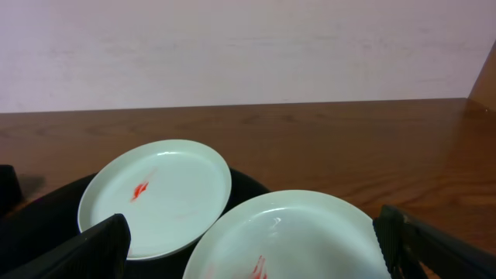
Operator: State the lateral offset of the back plate at (159, 193) with respect to the gripper tips. Give it in mm. Answer in JSON. Positive means right.
Robot: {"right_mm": -114}
Operator: How far forward, along the gripper's axis, is the back plate at (159, 193) from the tips of the jaws? Give it in mm. Answer in JSON.
Robot: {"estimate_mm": 196}
